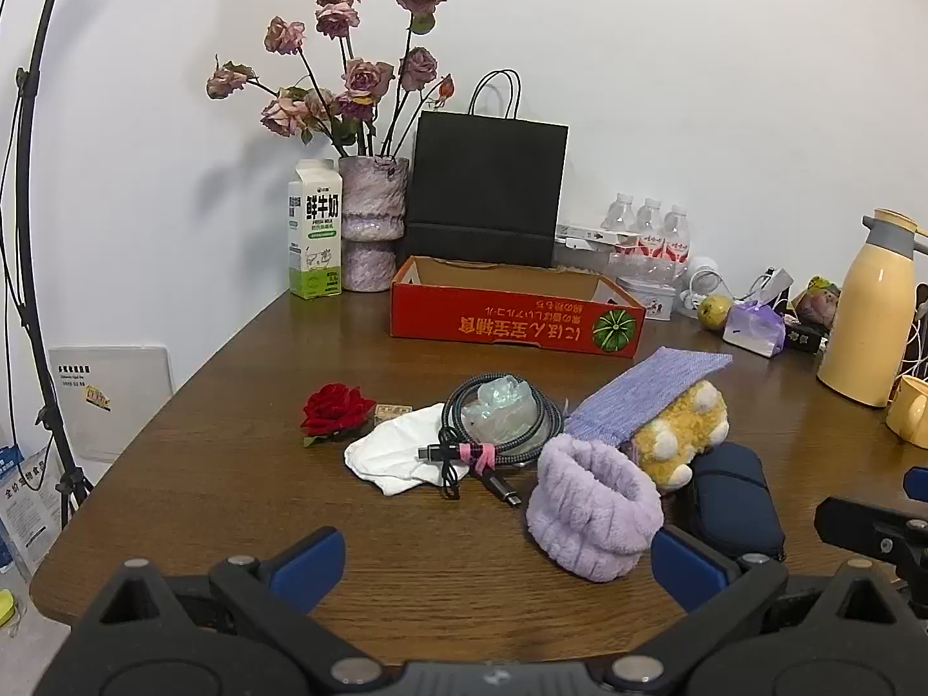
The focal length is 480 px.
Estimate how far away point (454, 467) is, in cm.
33.9
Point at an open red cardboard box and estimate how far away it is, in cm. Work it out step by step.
Pixel: (515, 318)
Endpoints: (390, 295), (643, 318)
Apparent size = √((643 - 390)² + (318 - 295)²) = 254 px
Real size ≈ 32.8 cm
Depth = focal length × real size / apparent size = 480 × 32.8 / 254 = 62.0 cm
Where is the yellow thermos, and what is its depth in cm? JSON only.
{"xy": [879, 312], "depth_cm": 56.1}
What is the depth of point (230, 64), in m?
0.53
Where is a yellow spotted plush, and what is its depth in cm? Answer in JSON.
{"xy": [679, 434], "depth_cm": 33.6}
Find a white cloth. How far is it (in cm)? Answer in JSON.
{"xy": [399, 454], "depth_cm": 34.3}
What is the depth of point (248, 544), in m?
0.26
